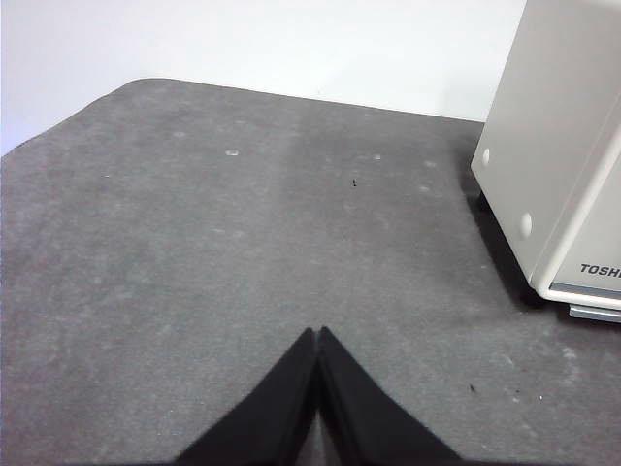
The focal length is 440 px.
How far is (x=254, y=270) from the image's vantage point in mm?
332

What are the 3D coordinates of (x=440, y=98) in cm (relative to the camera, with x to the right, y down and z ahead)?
(19.2, -21.3, 69.5)

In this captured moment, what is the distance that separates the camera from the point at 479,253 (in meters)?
0.389

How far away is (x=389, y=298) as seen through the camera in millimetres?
323

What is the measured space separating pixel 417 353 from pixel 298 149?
1.053 feet

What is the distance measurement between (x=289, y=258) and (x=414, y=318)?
106 millimetres

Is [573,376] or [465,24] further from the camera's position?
[465,24]

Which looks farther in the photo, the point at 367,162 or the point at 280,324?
the point at 367,162

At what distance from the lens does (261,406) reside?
0.082 metres

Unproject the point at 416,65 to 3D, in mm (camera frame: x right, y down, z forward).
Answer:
(149, -254, 668)

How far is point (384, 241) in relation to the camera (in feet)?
1.272

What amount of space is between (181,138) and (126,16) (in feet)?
0.875

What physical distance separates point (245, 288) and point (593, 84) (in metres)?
0.256

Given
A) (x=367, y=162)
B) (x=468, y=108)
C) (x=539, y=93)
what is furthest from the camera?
(x=468, y=108)

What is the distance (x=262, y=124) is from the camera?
0.588m

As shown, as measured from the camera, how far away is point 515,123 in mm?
369

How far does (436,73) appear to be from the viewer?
2.210ft

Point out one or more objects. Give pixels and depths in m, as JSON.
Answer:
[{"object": "oven", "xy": [558, 146], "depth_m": 0.295}]
